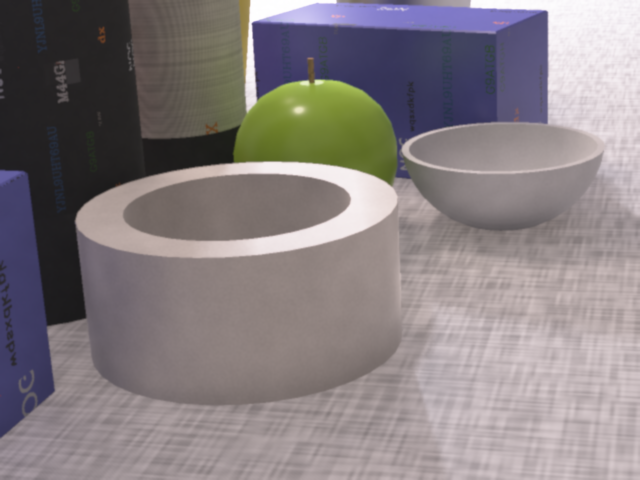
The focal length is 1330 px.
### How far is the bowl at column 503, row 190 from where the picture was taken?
52.4 cm

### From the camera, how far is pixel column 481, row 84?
59.9 cm

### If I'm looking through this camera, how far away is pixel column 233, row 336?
39.9 cm

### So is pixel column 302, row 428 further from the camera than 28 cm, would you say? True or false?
True

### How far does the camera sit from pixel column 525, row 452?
36.8 cm

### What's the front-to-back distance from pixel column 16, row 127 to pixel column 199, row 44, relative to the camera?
10.8 cm

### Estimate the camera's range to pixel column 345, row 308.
41.0 cm

